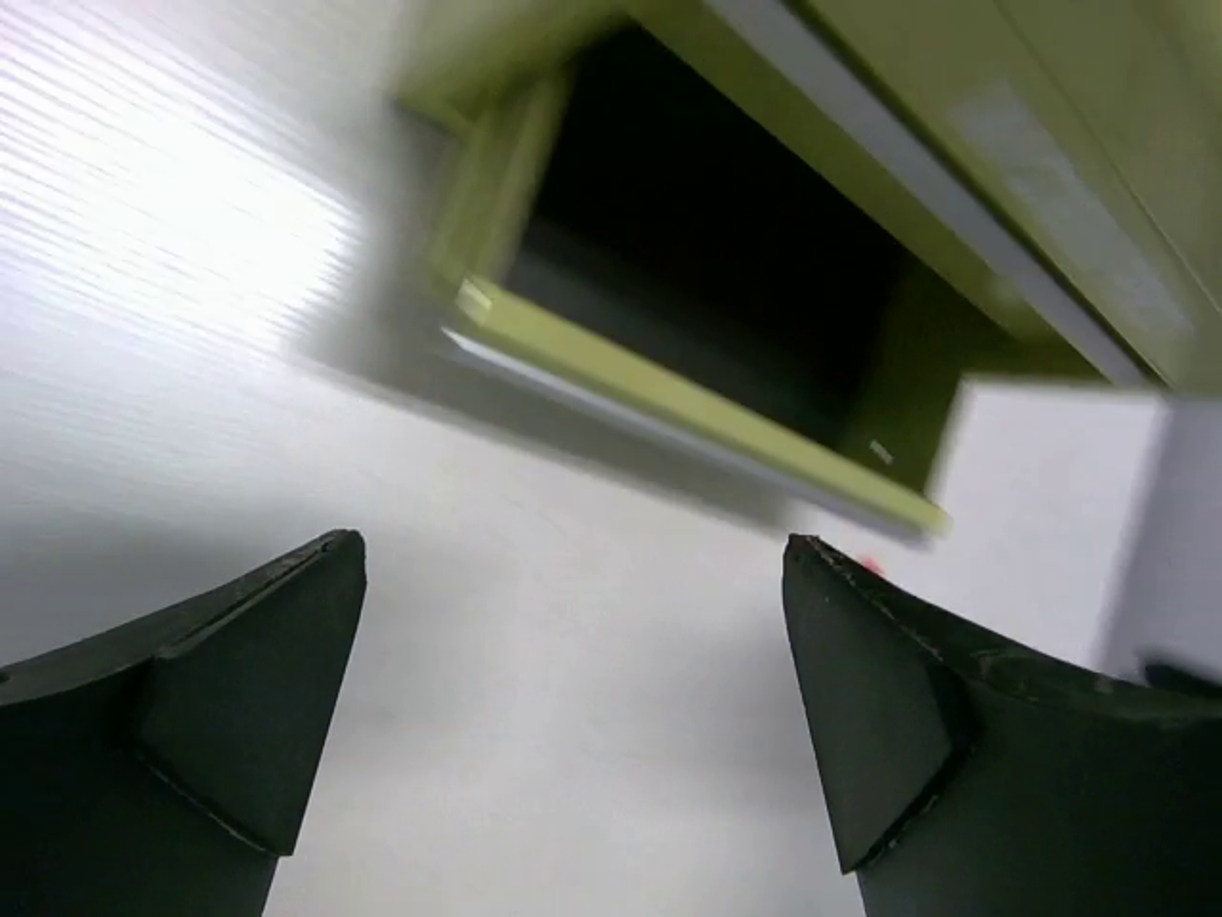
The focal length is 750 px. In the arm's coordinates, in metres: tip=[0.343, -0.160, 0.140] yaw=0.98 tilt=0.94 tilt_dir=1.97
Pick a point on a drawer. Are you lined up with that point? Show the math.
Drawer: pixel (642, 258)
Going straight down, the gripper lands at: (353, 472)
Gap right in the picture ≈ 0.101 m
Gap up in the picture ≈ 0.074 m
Picture right, in the arm's axes = (cos(yaw), sin(yaw)) = (cos(0.98), sin(0.98)) = (0.557, 0.830)
Picture up, in the arm's axes = (-sin(yaw), cos(yaw)) = (-0.830, 0.557)
Move = gap right × picture right + gap up × picture up = 0.101 × (0.557, 0.830) + 0.074 × (-0.830, 0.557) = (-0.005, 0.125) m
Goal = tip + move = (0.343, -0.160) + (-0.005, 0.125) = (0.338, -0.035) m
Length of the move = √((-0.005)² + 0.125²) = 0.125 m
Lined up (within 0.02 m)? 0.125 ≥ 0.02, so no
